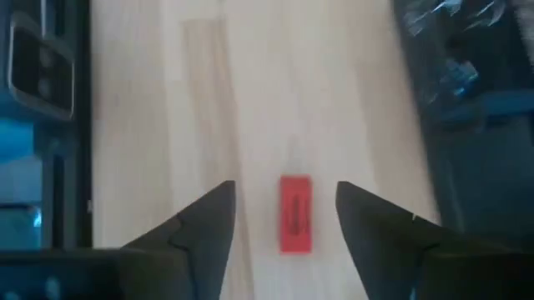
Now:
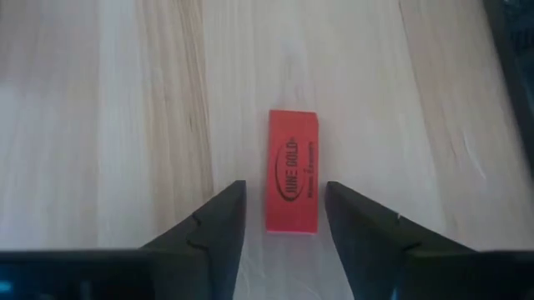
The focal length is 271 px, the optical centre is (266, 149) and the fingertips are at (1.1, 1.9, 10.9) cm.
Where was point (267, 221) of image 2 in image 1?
[281, 246]
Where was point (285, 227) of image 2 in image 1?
[292, 250]
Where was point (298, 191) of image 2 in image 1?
[300, 229]
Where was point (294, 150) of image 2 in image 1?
[297, 204]
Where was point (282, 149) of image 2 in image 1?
[289, 202]
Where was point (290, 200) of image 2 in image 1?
[295, 234]
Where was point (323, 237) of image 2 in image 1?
[315, 255]
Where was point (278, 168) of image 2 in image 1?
[287, 215]
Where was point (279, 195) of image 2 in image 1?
[288, 231]
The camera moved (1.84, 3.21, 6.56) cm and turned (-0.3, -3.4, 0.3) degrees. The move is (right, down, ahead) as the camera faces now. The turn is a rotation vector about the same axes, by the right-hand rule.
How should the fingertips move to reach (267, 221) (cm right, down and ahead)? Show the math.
Match in image 1: (281, 246)
Lens distortion: small
Without the rotation = (281, 246) rotated by (0.3, 3.4, -0.3) degrees = (298, 245)
Shift in x = 298 - 267 = 31 px
Pixels from centre = 298 - 266 = 32 px
Depth = (focal length * move right - pixels from centre * move ahead) / shift = (271 * 1.84 - 32 * 6.56) / 31 = (498.64 - 209.92) / 31 = 288.72 / 31 = 9.3 cm
Right of the camera = (x - centre x) * depth / focal length = (267 - 266) * 9.3 / 271 = 0.0 cm
Down from the camera = (y - centre y) * depth / focal length = (221 - 149) * 9.3 / 271 = 2.5 cm
Offset = (right, down, depth) - fingertips = (0.0, 2.5, 9.3) - (1.1, 1.9, 10.9) = (-1.1, 0.6, -1.6) cm
Would closing now pinch that exact spot? yes
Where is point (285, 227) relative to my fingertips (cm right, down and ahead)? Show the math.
Match in image 1: (292, 250)
Lens distortion: small
Without the rotation = (292, 250) rotated by (0.3, 3.4, -0.3) degrees = (309, 249)
Shift in x = 309 - 285 = 24 px
Pixels from centre = 309 - 266 = 43 px
Depth = (focal length * move right - pixels from centre * move ahead) / shift = (271 * 1.84 - 43 * 6.56) / 24 = (498.64 - 282.08) / 24 = 216.56 / 24 = 9.0 cm
Right of the camera = (x - centre x) * depth / focal length = (285 - 266) * 9.0 / 271 = 0.6 cm
Down from the camera = (y - centre y) * depth / focal length = (227 - 149) * 9.0 / 271 = 2.6 cm
Offset = (right, down, depth) - fingertips = (0.6, 2.6, 9.0) - (1.1, 1.9, 10.9) = (-0.5, 0.7, -1.9) cm
Would closing now pinch that exact spot? yes
